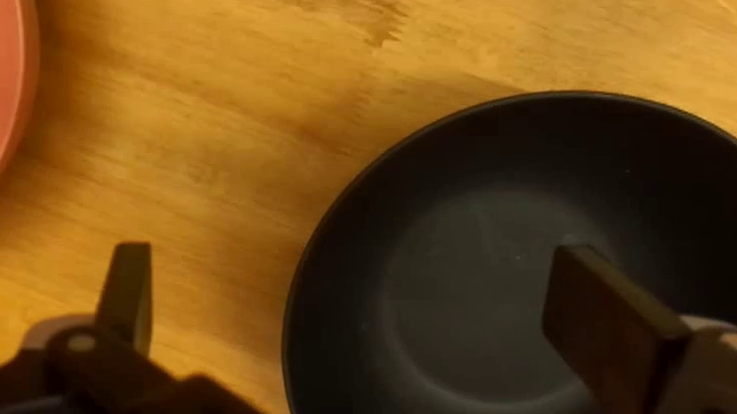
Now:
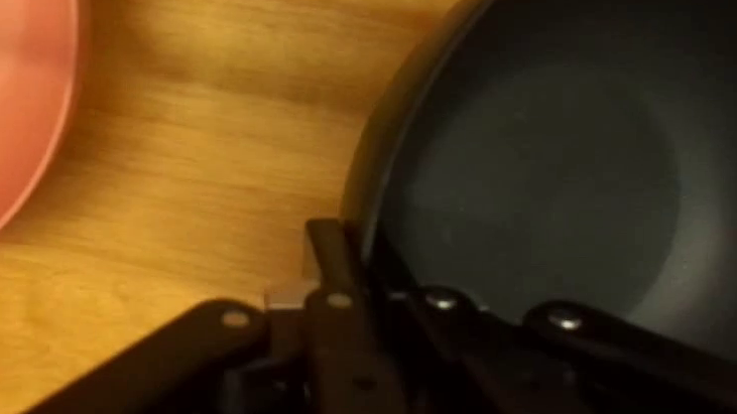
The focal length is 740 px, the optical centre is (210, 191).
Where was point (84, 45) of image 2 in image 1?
[25, 108]
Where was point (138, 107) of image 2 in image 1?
[70, 163]
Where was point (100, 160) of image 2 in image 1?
[29, 201]
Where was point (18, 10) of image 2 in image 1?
out of view
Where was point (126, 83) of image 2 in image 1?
[62, 141]
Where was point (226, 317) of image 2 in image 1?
on the gripper
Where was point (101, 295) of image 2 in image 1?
[11, 317]
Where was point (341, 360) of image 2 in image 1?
on the gripper
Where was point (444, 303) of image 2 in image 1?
on the gripper
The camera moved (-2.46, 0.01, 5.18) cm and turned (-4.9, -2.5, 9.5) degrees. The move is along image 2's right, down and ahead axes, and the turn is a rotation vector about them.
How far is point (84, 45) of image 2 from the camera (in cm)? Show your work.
Same point in image 1: (25, 108)
Lens distortion: small
With the camera's turn undone = (25, 108) rotated by (4.9, 2.5, -9.5) degrees = (41, 74)
Parallax in x = 41 − 84 = -43 px
Pixels from centre = 41 − 210 = -169 px
Depth = (focal length × move right − pixels from centre × move ahead) / parallax = (740 × (-2.46) − (-169) × 5.18) / (-43) = (-1820.4 − (-875.42)) / (-43) = -944.98 / (-43) = 22.0 cm
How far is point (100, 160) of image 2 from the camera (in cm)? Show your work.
Same point in image 1: (29, 201)
Lens distortion: small
With the camera's turn undone = (29, 201) rotated by (4.9, 2.5, -9.5) degrees = (61, 165)
Parallax in x = 61 − 100 = -39 px
Pixels from centre = 61 − 210 = -149 px
Depth = (focal length × move right − pixels from centre × move ahead) / parallax = (740 × (-2.46) − (-149) × 5.18) / (-39) = (-1820.4 − (-771.82)) / (-39) = -1048.58 / (-39) = 26.9 cm
